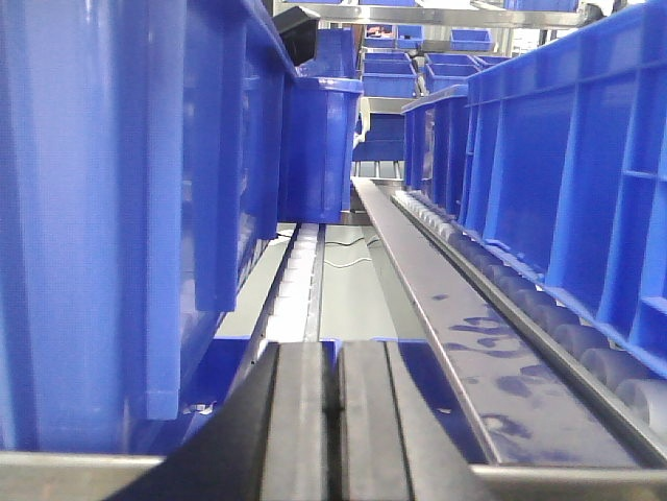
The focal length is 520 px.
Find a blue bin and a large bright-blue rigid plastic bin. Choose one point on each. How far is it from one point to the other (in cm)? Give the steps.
Blue bin: pixel (320, 117), depth ≈ 63.9 cm
Large bright-blue rigid plastic bin: pixel (566, 192), depth ≈ 32.2 cm
Difference across the image ≈ 19.1 cm
Depth difference = 63.9 − 32.2 = 31.7 cm
Total distance = √(difference across the image² + depth difference²) = √(19.1² + 31.7²) = 37.0 cm
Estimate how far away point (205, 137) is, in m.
0.22
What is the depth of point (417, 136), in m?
0.84
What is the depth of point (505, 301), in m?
0.36
